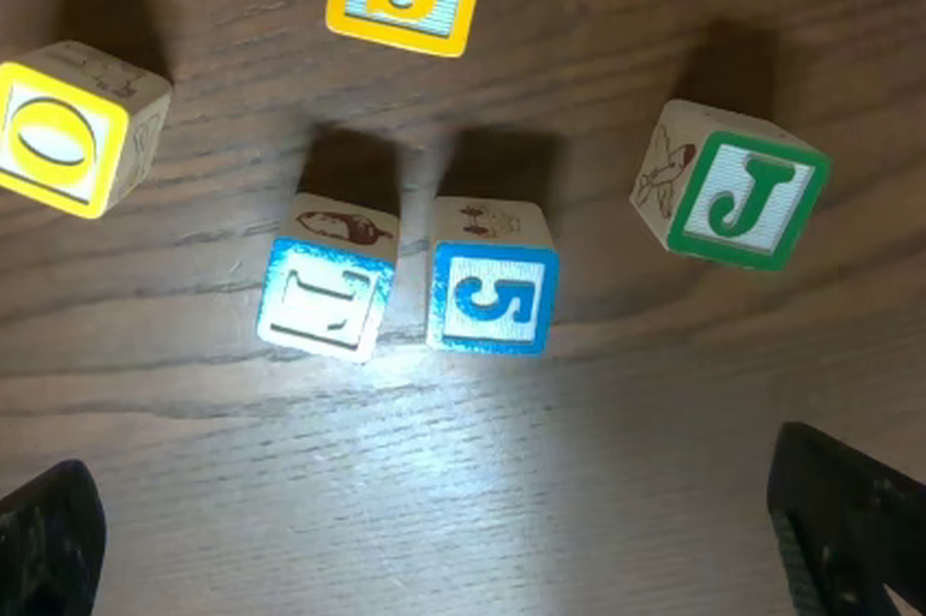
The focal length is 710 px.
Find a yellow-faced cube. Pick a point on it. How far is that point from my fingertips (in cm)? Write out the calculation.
Where the fingertips would meet: pixel (410, 501), depth: about 9.5 cm
Yellow-faced cube: pixel (77, 114), depth: about 15.6 cm
Forward = object depth - fingertip depth = 15.6 - 9.5 = 6.1 cm
Right of the fingertips: about -7.4 cm
Down from the fingertips: about -6.3 cm
Total distance = sqrt(forward^2 + right^2 + down^2) = sqrt(6.1^2 + (-7.4)^2 + (-6.3)^2) = 11.5 cm
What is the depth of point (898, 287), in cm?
20.3
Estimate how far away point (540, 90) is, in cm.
18.2
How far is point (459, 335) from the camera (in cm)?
17.7
